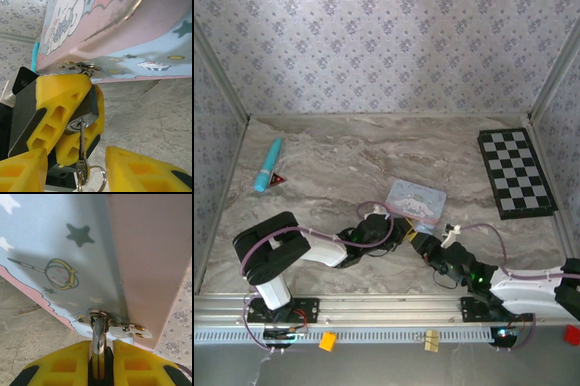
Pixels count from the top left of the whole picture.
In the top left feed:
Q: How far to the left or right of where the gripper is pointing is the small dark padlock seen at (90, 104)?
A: right 9mm
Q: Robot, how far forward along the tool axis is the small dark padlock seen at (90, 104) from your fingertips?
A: 18mm
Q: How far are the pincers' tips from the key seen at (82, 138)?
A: 15mm
